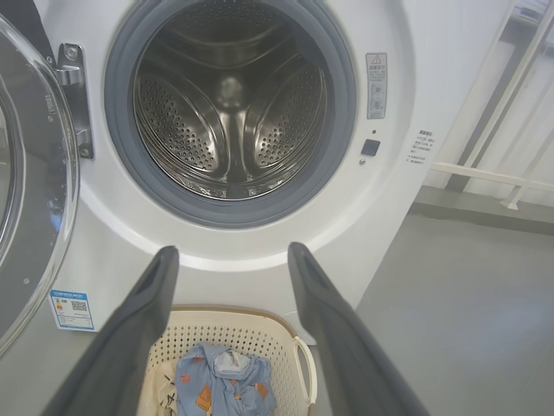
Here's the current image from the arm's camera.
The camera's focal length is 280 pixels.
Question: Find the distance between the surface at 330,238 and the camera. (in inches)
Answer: 19.0 inches

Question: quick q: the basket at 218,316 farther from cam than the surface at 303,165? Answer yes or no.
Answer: yes

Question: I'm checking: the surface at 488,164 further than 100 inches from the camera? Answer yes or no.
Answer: no

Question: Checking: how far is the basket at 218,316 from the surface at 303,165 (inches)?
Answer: 12.4 inches

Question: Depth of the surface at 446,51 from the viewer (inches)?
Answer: 14.2 inches

